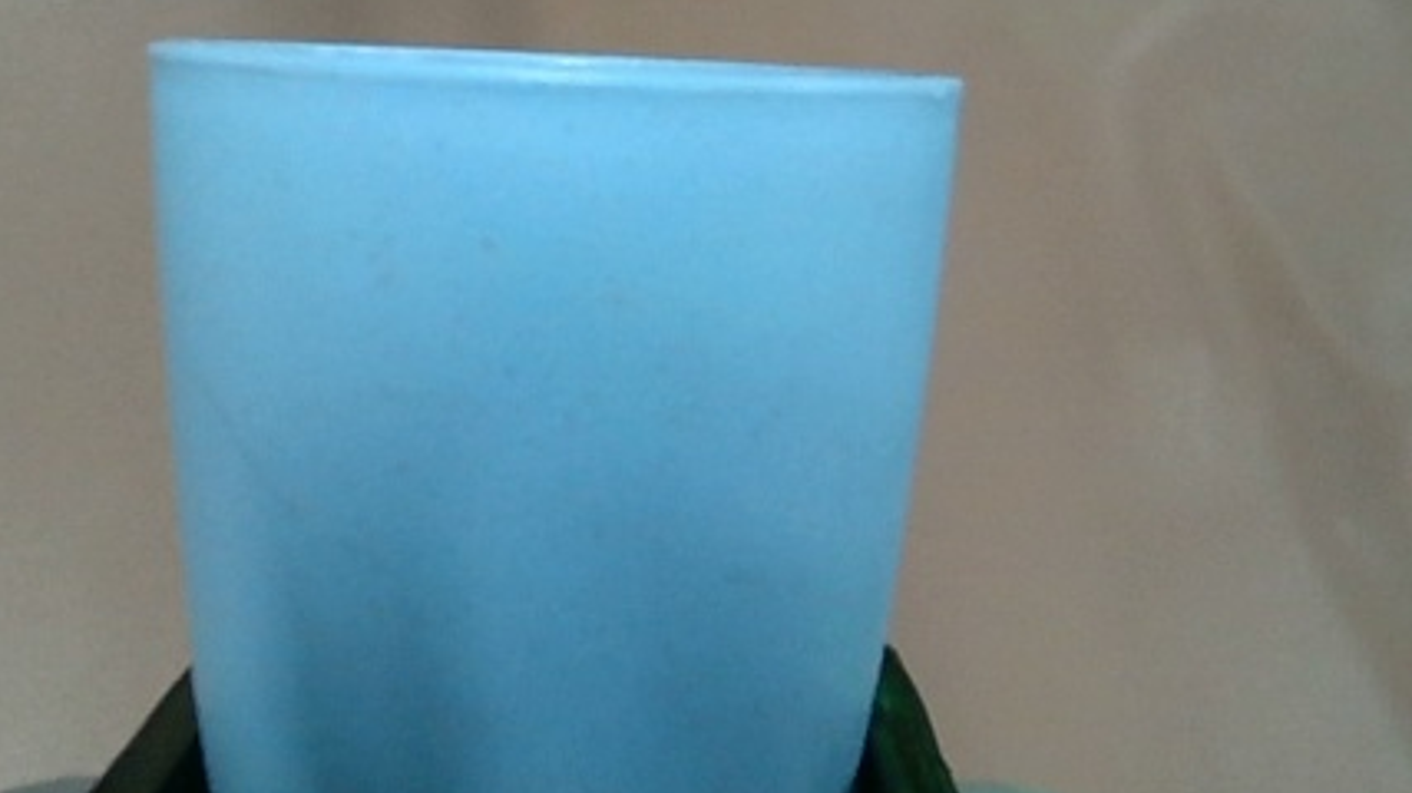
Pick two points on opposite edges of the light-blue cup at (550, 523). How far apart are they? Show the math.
Actual span ≈ 6.3 cm
Endpoints: (181, 511), (902, 535)
Span in pixels = √((902 - 181)² + (535 - 511)²) = 721 px
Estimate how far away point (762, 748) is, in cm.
11.1
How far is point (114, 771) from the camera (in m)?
0.125
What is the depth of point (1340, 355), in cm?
63.8
